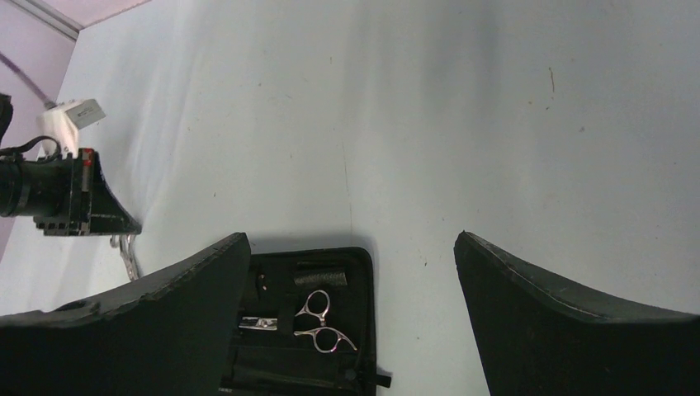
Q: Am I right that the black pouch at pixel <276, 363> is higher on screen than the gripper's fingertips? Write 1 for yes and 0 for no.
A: 0
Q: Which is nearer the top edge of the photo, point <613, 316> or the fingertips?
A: the fingertips
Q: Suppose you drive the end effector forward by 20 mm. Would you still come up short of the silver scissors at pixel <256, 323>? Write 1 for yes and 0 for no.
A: 1
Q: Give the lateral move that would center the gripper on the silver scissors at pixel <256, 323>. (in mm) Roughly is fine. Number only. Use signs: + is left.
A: 95
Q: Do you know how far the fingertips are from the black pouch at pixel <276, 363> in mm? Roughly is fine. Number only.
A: 237
